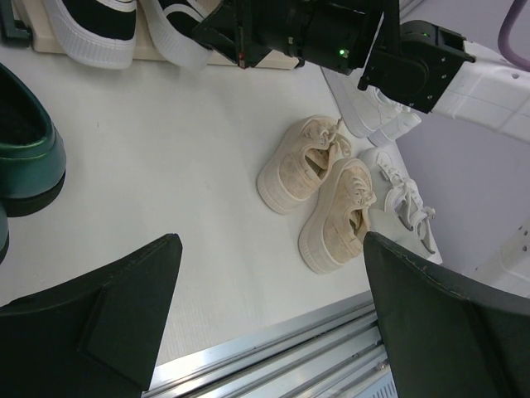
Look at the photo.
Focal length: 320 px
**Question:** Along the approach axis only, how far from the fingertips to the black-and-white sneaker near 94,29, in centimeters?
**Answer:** About 25.3 cm.

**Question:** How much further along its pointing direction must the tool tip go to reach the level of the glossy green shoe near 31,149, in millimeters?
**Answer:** About 91 mm.

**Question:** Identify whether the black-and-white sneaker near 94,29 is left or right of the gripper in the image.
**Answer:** Left.

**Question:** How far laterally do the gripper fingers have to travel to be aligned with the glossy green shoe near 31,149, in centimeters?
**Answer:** Left by 17.2 cm.

